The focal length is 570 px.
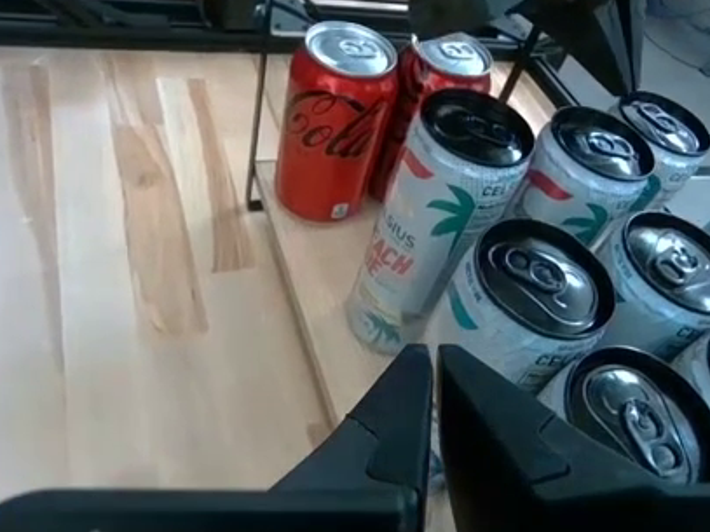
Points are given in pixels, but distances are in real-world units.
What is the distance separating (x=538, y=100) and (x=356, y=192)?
0.390m

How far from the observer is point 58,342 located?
1.177 ft

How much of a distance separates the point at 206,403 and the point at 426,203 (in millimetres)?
192

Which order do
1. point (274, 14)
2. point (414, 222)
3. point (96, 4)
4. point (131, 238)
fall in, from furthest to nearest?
point (274, 14), point (96, 4), point (131, 238), point (414, 222)

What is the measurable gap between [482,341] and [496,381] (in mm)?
112

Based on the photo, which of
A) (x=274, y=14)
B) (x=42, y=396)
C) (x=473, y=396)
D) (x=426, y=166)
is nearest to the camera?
(x=473, y=396)

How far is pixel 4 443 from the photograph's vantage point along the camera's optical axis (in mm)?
315

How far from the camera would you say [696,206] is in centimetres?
212.2

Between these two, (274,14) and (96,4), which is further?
(274,14)

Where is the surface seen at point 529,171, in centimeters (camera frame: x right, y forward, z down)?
(8.5, 27.3, -4.6)

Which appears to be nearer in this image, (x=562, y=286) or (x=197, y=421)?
(x=562, y=286)

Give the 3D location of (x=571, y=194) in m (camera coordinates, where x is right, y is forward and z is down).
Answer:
(0.100, 0.258, -0.033)

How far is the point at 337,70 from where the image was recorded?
313 millimetres

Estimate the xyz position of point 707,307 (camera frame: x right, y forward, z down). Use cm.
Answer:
(13.7, 21.1, 1.6)

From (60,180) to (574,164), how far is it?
1.226ft

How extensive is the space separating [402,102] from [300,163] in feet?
0.245

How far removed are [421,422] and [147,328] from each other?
1.110 feet

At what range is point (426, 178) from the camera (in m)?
0.253

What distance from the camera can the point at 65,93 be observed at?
505 mm

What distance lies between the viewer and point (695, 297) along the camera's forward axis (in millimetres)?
213

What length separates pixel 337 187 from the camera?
36.9cm

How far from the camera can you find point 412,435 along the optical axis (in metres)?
0.069

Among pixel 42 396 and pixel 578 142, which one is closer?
pixel 578 142
